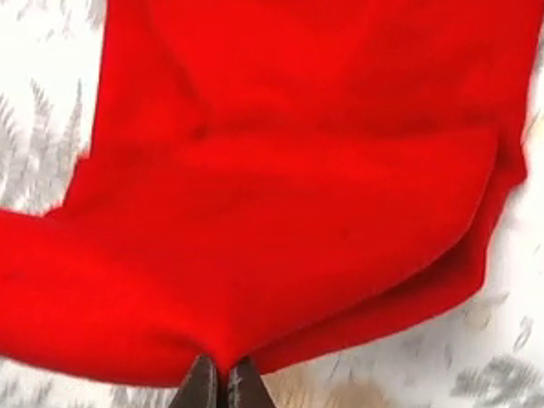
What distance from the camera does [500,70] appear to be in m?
0.288

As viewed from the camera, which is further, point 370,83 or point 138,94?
point 138,94

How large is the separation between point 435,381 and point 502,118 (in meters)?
0.106

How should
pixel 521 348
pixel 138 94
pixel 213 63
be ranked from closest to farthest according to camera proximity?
pixel 521 348, pixel 213 63, pixel 138 94

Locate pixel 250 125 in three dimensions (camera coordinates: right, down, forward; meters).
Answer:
(-0.011, -0.035, 0.336)

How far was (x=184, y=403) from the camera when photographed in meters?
0.113

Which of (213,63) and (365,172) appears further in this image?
(213,63)

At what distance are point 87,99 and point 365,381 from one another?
0.701 ft

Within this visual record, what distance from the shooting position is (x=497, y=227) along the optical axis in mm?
286

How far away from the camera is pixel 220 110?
1.119 feet

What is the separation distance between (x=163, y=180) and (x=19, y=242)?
164 millimetres

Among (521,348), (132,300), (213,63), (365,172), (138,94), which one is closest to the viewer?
(132,300)

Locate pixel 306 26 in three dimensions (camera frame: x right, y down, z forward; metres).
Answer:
(0.015, -0.077, 0.325)

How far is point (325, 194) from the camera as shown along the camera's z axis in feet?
1.019

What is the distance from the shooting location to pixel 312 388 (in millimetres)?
311

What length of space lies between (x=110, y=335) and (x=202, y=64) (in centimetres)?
19.2

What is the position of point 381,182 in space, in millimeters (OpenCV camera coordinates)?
(45, -8, 301)

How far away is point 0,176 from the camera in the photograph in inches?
16.47

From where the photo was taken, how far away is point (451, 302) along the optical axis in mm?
274

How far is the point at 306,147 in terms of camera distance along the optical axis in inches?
12.64

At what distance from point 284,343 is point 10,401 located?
28.2cm

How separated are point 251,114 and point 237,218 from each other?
48mm

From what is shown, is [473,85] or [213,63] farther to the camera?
[213,63]
